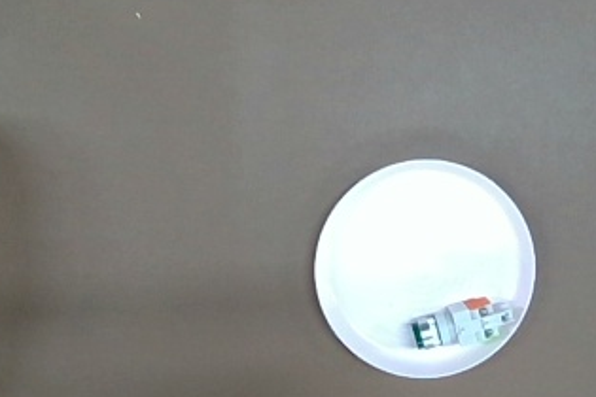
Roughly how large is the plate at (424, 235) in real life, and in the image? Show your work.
Physical size ≈ 18.5 cm
Edges: (326, 318), (522, 220)
Apparent size = √((522 - 326)² + (318 - 220)²) = 219 px
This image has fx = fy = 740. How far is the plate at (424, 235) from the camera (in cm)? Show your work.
Depth = focal length × physical size / apparent size = 740 × 18.5 / 219 = 62.5 cm
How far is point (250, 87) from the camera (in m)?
0.616
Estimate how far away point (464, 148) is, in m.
0.620
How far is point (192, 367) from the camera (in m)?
0.644
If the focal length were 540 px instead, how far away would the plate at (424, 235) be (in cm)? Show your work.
Depth = focal length × physical size / apparent size = 540 × 18.5 / 219 = 45.6 cm
